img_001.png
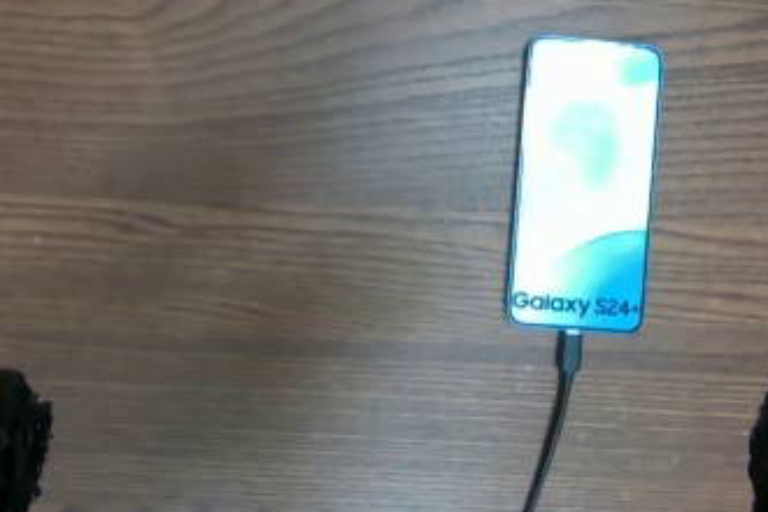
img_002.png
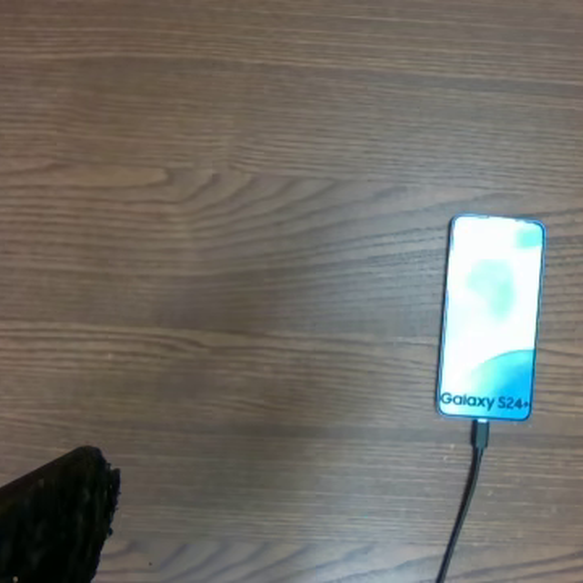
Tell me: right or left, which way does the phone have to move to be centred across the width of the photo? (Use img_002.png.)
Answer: left
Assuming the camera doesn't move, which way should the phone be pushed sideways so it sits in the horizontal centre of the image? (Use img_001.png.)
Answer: left
